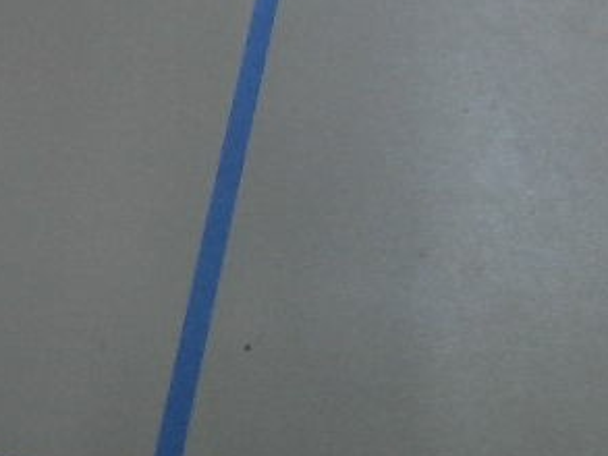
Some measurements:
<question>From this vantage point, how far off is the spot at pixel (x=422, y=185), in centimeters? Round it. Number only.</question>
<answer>38</answer>
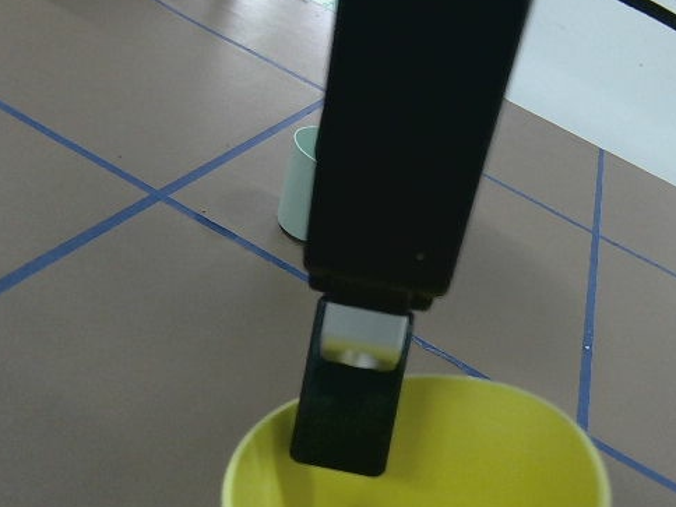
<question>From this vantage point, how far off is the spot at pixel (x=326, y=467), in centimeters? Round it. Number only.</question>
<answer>17</answer>
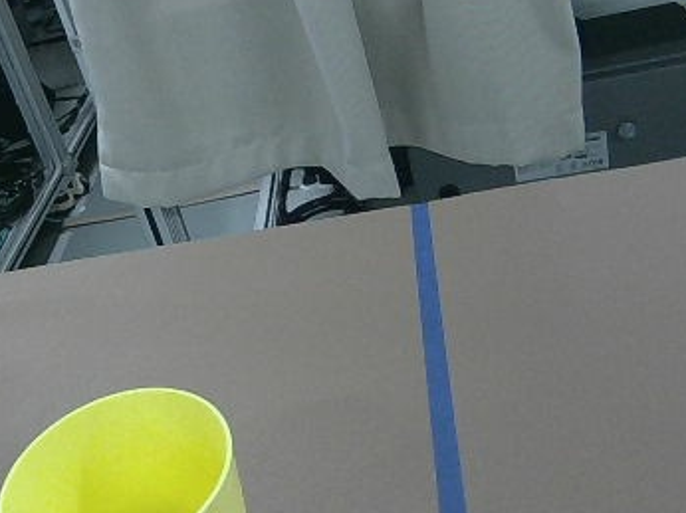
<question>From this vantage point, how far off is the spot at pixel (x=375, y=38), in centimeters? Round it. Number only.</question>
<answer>112</answer>
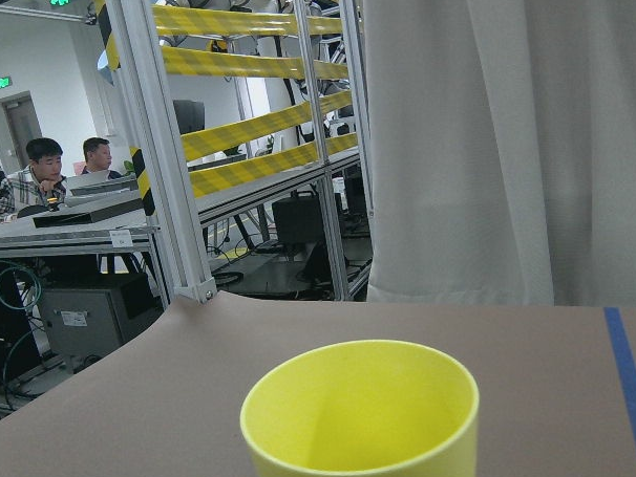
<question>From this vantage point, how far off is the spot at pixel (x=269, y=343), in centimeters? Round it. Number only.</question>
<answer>41</answer>
